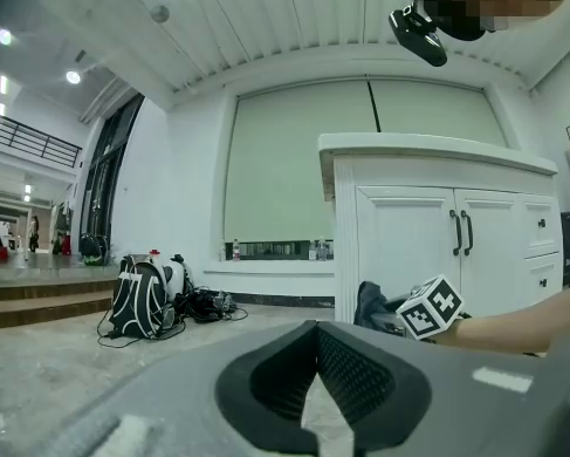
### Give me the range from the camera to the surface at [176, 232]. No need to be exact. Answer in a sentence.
The camera is separated from the surface at [176, 232] by 1832 mm.

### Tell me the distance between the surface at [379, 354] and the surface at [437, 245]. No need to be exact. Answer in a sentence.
From the surface at [379, 354] to the surface at [437, 245] it is 442 mm.

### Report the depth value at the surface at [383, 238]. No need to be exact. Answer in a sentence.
In camera coordinates, the surface at [383, 238] has a depth of 381 mm.

